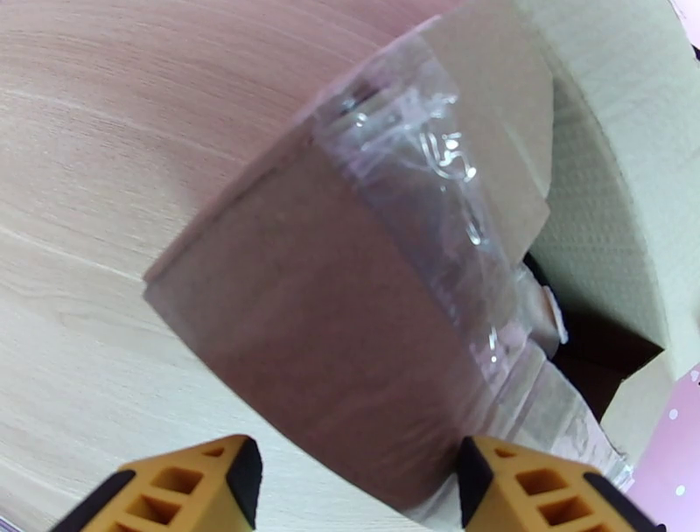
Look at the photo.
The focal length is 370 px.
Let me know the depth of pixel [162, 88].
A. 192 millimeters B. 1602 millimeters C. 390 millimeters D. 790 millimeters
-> A. 192 millimeters
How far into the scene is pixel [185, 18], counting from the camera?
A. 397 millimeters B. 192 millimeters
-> B. 192 millimeters
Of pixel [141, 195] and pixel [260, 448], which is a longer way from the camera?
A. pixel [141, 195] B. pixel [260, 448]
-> B. pixel [260, 448]
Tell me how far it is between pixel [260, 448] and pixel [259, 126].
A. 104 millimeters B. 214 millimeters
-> B. 214 millimeters
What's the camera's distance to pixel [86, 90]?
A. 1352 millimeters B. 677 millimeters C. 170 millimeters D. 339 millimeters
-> C. 170 millimeters
